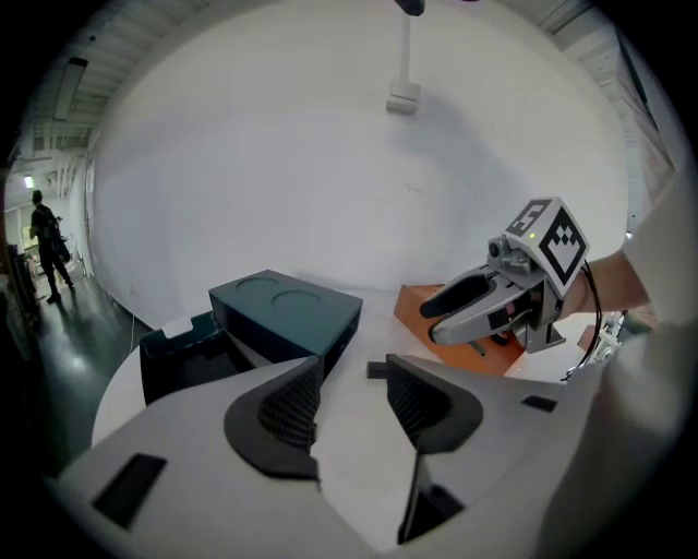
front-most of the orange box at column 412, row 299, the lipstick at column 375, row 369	lipstick
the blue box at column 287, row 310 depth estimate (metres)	0.232
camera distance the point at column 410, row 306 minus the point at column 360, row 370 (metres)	0.112
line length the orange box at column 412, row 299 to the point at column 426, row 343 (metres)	0.093
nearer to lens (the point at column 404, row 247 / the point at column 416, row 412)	point at column 416, row 412
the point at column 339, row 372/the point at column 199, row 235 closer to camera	point at column 339, row 372
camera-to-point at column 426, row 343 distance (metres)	0.289
